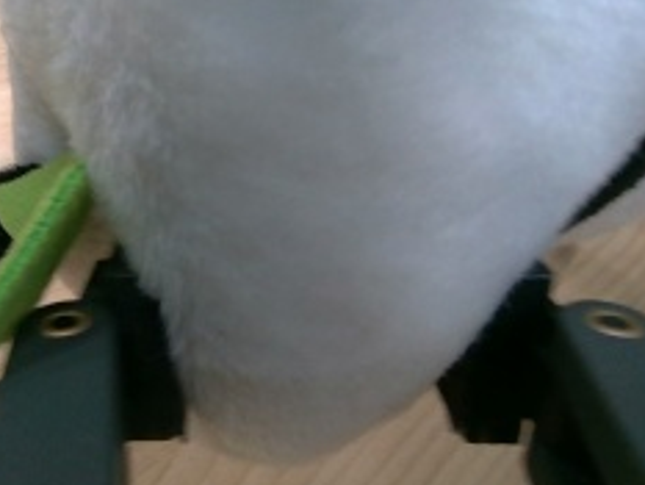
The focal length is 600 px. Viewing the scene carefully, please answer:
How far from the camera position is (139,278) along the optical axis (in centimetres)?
8.1

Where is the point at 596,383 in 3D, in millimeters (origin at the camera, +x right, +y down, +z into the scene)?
(28, 15, 67)

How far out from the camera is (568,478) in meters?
0.075

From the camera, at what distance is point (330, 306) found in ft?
0.234

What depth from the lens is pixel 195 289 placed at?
7.6 cm

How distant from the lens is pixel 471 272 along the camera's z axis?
0.230ft

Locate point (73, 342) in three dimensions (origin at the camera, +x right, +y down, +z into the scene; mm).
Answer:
(-30, 12, 70)

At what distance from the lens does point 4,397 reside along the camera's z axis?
0.059 metres

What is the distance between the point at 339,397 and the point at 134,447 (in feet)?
0.372

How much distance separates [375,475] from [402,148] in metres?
0.143

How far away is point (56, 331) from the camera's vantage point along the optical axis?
7.3 cm

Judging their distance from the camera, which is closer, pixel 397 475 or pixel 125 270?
pixel 125 270

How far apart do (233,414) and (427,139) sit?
0.152 feet

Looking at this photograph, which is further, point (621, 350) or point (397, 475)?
point (397, 475)

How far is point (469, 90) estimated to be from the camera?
6.8 cm

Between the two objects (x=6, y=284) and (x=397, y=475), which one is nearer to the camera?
(x=6, y=284)

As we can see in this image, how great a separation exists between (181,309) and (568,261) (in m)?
0.243
